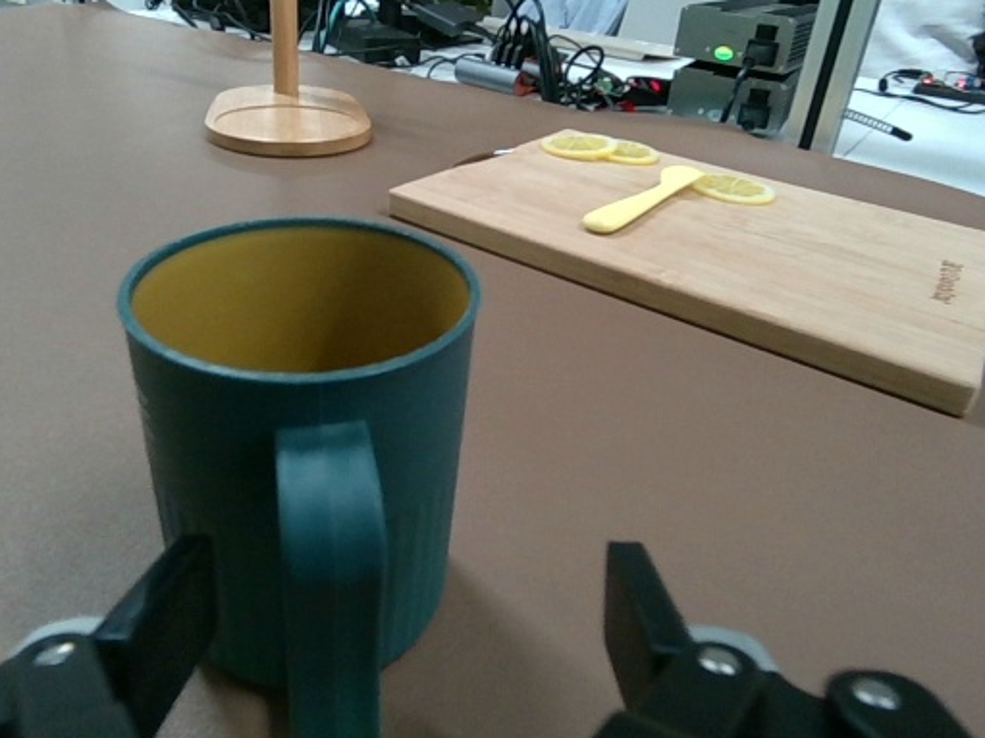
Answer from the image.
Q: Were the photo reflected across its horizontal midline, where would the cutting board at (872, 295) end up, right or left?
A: right
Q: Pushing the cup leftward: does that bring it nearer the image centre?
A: no
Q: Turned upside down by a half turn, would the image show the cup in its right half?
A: yes
